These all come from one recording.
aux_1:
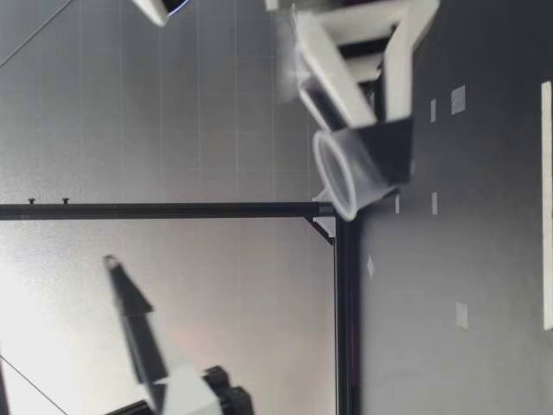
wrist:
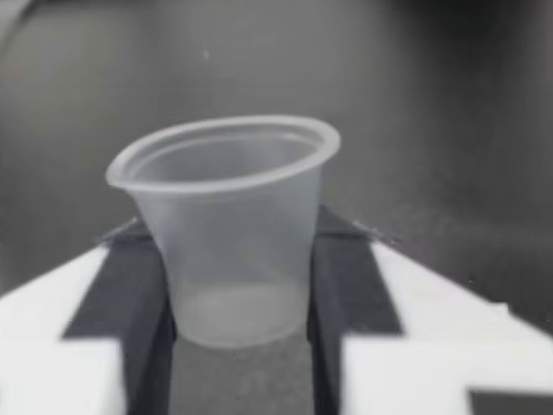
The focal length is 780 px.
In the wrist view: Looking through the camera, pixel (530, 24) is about 42.2cm away.
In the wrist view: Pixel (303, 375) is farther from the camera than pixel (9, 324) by 19.1cm.
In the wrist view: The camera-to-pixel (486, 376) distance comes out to 6.6cm.
